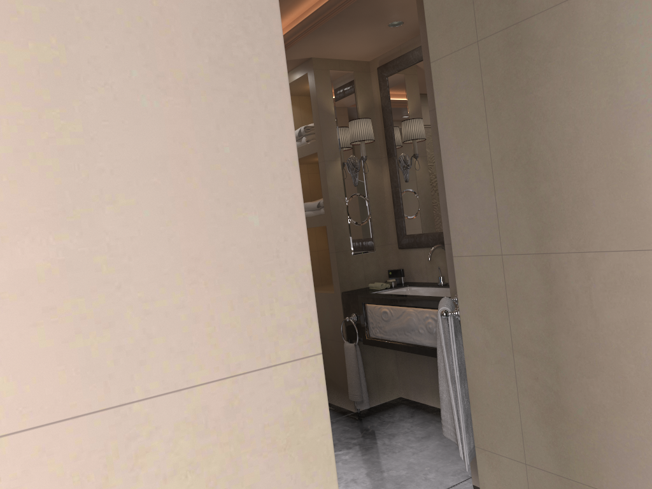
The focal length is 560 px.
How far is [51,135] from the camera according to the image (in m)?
0.50

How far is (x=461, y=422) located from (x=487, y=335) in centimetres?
53

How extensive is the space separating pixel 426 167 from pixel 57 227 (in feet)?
11.2

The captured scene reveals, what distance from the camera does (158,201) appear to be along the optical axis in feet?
1.80

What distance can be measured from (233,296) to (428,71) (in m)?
2.30

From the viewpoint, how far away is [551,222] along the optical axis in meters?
1.52

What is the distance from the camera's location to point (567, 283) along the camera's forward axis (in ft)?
4.93

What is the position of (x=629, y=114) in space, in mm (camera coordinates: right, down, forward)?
(706, -303, 1313)

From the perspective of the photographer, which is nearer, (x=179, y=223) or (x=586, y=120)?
(x=179, y=223)

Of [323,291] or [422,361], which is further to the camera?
[323,291]

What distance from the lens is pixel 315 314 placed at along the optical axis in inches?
25.0

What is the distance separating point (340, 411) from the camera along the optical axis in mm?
4042

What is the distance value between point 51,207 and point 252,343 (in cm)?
23

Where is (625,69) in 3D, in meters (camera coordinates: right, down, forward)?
(0.69, -0.41, 1.31)

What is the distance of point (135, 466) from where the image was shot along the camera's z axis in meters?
0.53

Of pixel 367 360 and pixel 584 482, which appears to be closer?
pixel 584 482

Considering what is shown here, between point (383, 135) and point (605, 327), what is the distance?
290cm

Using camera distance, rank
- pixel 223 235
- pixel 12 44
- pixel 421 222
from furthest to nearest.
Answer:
1. pixel 421 222
2. pixel 223 235
3. pixel 12 44

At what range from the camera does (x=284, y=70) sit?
0.63 m

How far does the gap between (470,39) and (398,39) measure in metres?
2.19

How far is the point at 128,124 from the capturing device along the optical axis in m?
0.54

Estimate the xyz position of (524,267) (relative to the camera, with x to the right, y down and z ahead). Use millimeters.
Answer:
(567, 65, 1615)

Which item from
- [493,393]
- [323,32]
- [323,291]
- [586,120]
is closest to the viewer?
[586,120]
